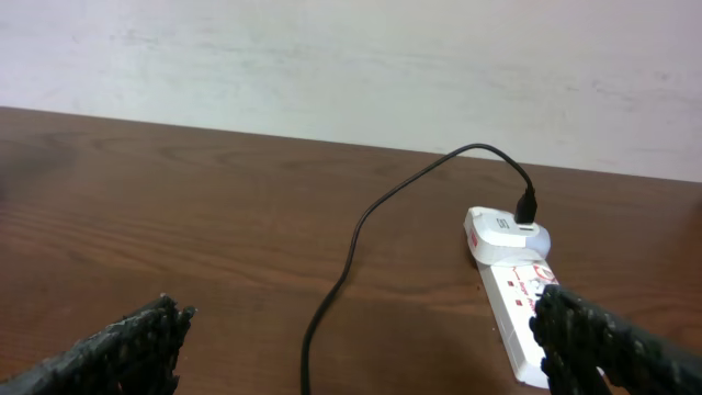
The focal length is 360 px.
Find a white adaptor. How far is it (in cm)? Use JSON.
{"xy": [510, 245], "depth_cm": 32.2}
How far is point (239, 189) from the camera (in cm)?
47.0
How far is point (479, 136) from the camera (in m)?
0.596
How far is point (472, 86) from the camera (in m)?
0.556
